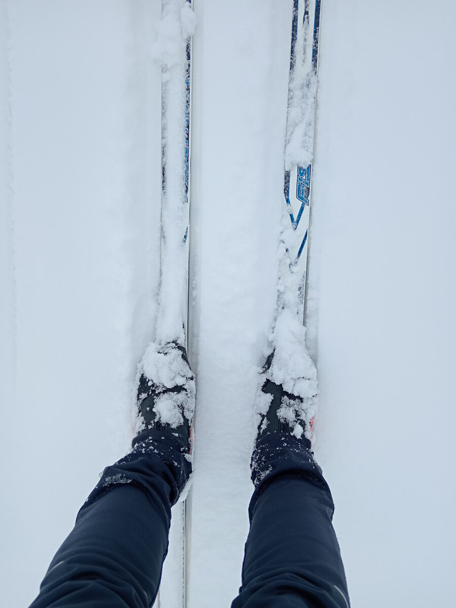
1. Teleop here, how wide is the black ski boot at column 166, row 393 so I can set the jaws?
9.6cm
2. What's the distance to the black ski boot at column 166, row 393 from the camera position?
81.4cm
